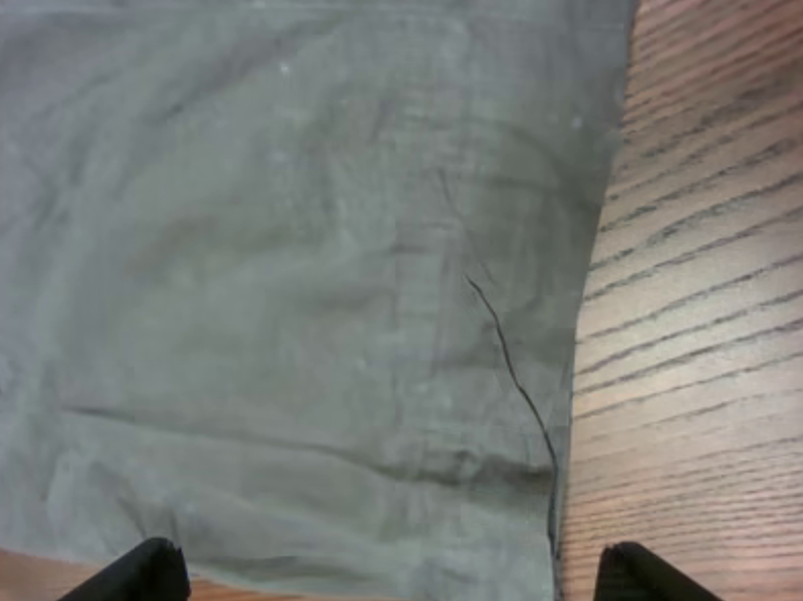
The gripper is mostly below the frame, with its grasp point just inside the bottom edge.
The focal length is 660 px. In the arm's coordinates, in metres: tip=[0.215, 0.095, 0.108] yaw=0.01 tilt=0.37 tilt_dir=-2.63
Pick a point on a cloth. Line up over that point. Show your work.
Cloth: pixel (172, 214)
Going straight down, the gripper lands at: (526, 232)
Error right in the image ≈ -0.121 m
Error up in the image ≈ -0.013 m (measured parallel to the ground, though from here the point appears above the landing spot)
Image right, in the arm's axes = (cos(yaw), sin(yaw)) = (cos(0.01), sin(0.01)) = (1.000, 0.010)
Image up, in the arm's axes = (-sin(yaw), cos(yaw)) = (-0.010, 1.000)
Move = error right × image right + error up × image up = -0.121 × (1.000, 0.010) + (-0.013) × (-0.010, 1.000) = (-0.121, -0.014) m
New position = tip + move = (0.215, 0.095) + (-0.121, -0.014) = (0.094, 0.081) m
Distance to move = √((-0.121)² + (-0.014)²) = 0.122 m
Already lined up (within 0.02 m)? 0.122 ≥ 0.02, so no
